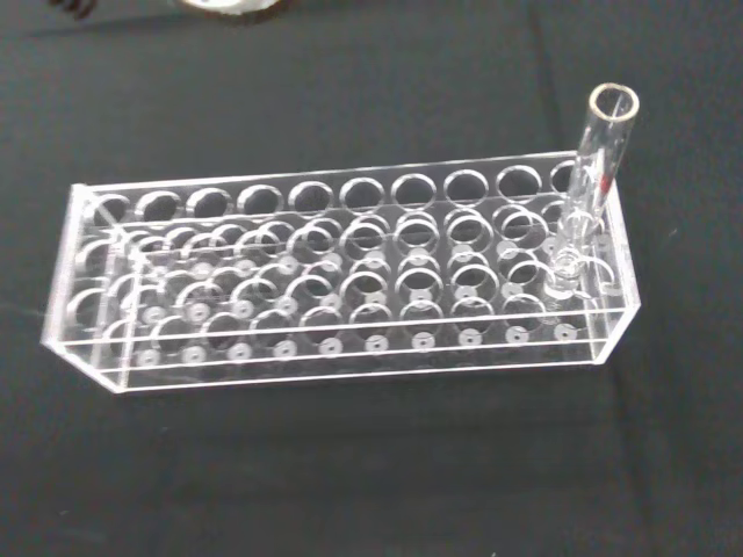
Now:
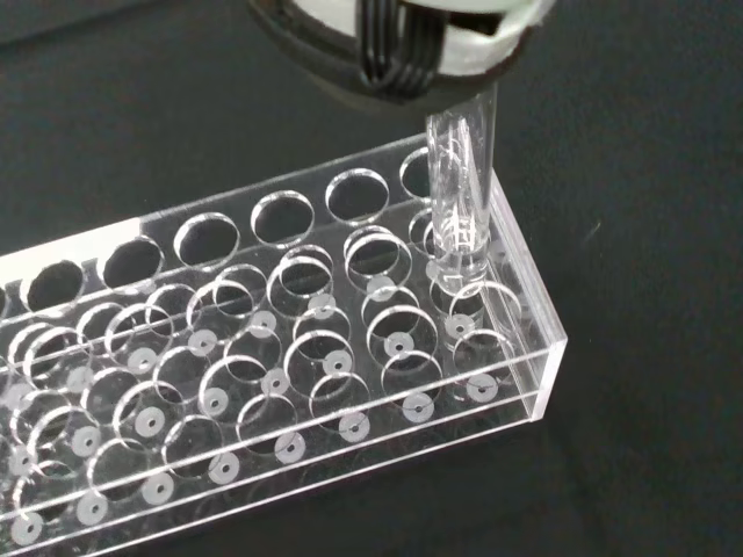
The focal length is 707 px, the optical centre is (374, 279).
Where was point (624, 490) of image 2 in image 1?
[652, 421]
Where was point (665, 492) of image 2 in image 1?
[681, 429]
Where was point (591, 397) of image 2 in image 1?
[642, 356]
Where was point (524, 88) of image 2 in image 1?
[638, 120]
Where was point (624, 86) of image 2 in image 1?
[716, 133]
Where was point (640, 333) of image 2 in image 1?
[688, 319]
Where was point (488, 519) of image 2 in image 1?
[551, 421]
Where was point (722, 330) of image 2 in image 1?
out of view
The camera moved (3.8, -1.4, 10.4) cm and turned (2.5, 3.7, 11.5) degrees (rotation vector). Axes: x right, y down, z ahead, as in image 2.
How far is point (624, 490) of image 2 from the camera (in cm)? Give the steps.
In image 1: (652, 421)
Lens distortion: small
Corrected for the turn = (652, 421) rotated by (-2.5, -3.7, -11.5) degrees = (628, 396)
Shift in y = 396 - 490 = -94 px
Pixels from centre = 396 - 279 = 117 px
Depth = (focal length · move down - pixels from centre · move ahead) / shift = (707 · (-1.4) - 117 · 10.4) / (-94) = (-989.8 - 1216.8) / (-94) = -2206.6 / (-94) = 23.5 cm
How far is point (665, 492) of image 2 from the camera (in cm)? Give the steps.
In image 1: (681, 429)
Lens distortion: small
Corrected for the turn = (681, 429) rotated by (-2.5, -3.7, -11.5) degrees = (657, 398)
Shift in y = 398 - 492 = -94 px
Pixels from centre = 398 - 279 = 119 px
Depth = (focal length · move down - pixels from centre · move ahead) / shift = (707 · (-1.4) - 119 · 10.4) / (-94) = (-989.8 - 1237.6) / (-94) = -2227.4 / (-94) = 23.7 cm
